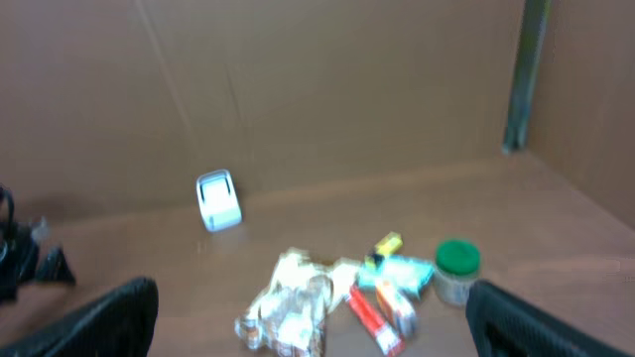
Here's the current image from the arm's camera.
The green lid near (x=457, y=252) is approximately 63 mm in width.
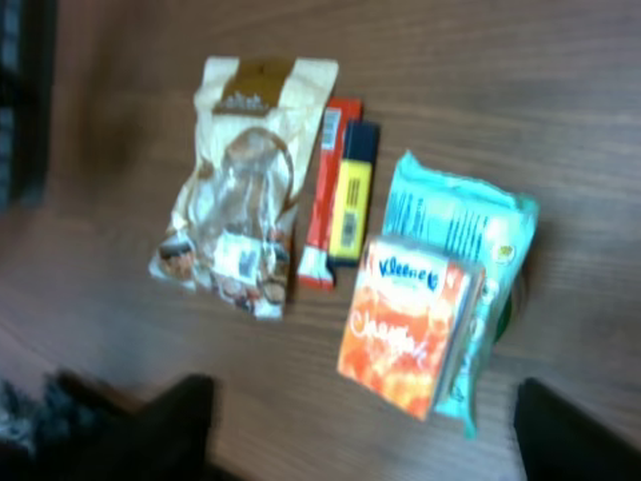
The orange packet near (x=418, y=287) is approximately 56 mm in width.
